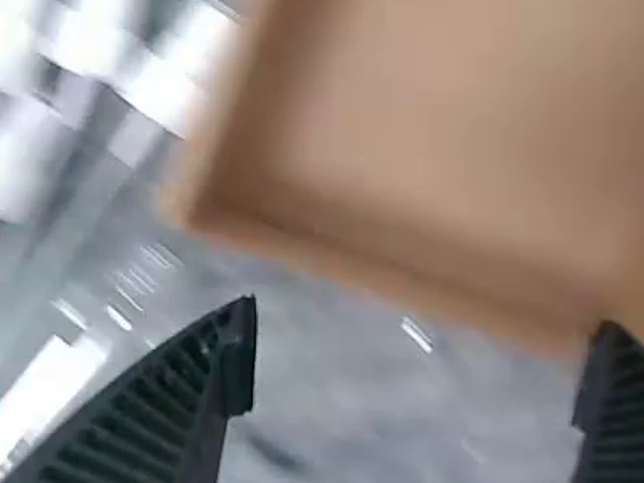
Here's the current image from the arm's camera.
Distance of the point at (152, 424) from the lens? (Unit: mm) Answer: 101mm
Compute the depth of the point at (474, 324) in camera coordinates. (Unit: mm) Answer: 244mm
Find the depth of the cardboard box at (490, 94). (Unit: mm) Answer: 253mm
How much distance separates the camera from the point at (409, 427)? (Unit: mm) Answer: 258mm
